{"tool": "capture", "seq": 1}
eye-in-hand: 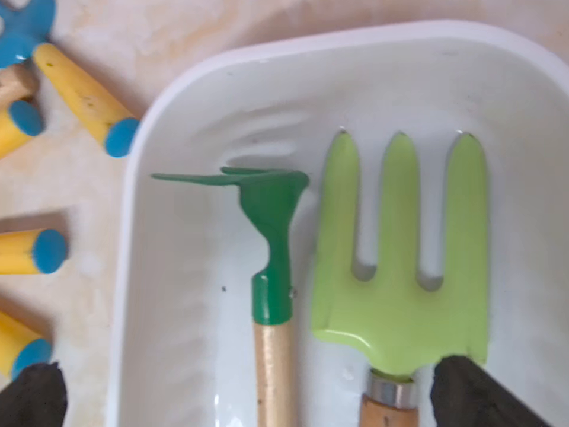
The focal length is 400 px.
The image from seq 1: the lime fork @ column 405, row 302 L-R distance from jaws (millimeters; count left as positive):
-69
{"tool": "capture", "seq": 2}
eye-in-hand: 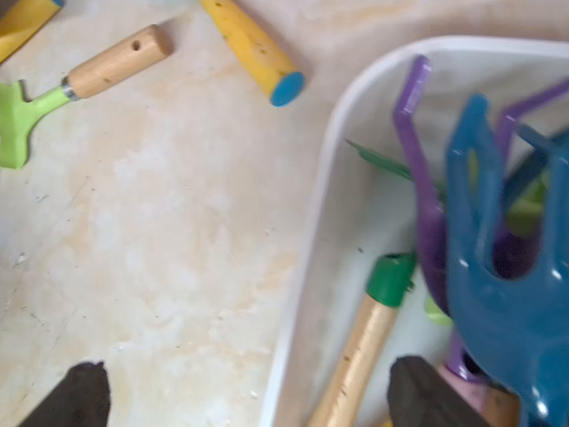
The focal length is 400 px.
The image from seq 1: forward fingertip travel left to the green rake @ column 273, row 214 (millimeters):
84
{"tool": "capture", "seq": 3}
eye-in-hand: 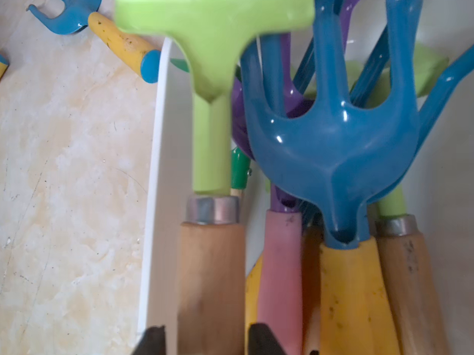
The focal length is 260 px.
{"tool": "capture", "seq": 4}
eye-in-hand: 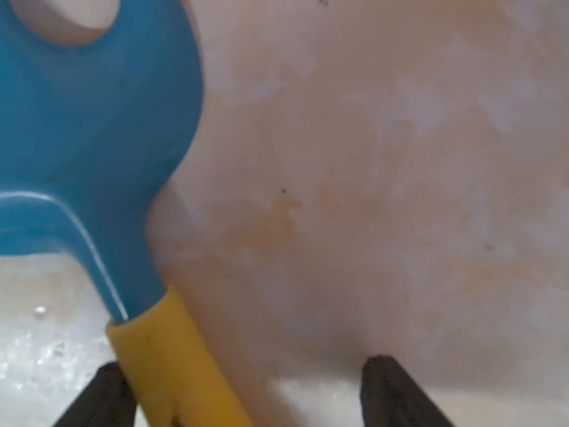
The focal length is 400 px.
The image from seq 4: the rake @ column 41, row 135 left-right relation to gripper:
left
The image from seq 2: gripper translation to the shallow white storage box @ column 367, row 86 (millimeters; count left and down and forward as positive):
[-54, -37, +114]
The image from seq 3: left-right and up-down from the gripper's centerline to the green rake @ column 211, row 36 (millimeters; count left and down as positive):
[-2, -96]
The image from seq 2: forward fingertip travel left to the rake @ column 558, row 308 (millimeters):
41
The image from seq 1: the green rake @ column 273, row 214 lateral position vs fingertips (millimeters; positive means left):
-12
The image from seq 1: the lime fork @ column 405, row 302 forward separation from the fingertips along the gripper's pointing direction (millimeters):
69
